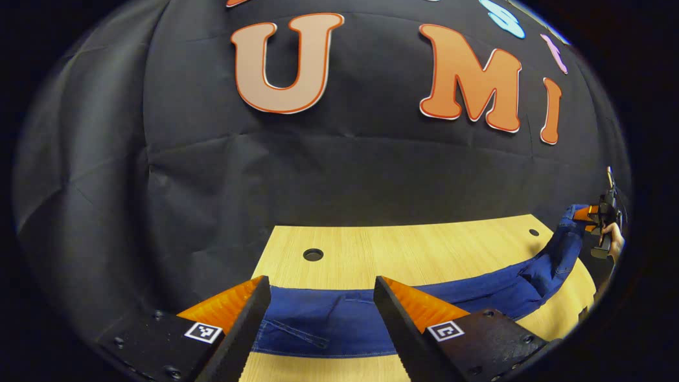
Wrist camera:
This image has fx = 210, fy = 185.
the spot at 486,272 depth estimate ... 17.8 inches
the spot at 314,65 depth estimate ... 15.3 inches
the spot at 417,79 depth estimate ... 16.5 inches
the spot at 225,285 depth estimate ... 23.0 inches
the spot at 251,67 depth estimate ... 17.0 inches
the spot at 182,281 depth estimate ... 18.8 inches
